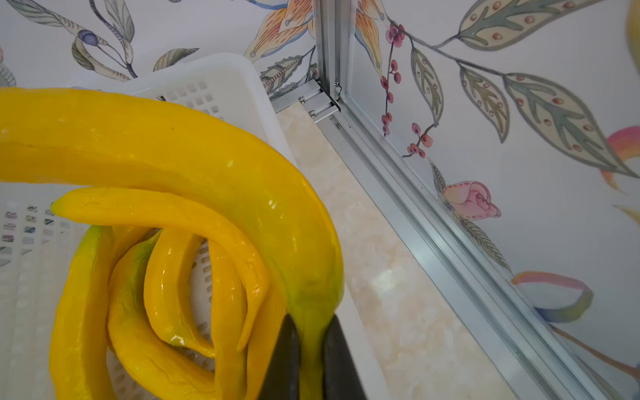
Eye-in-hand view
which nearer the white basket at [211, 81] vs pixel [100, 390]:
Pixel [100, 390]
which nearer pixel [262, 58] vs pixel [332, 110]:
Pixel [262, 58]
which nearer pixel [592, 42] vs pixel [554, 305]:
Pixel [592, 42]
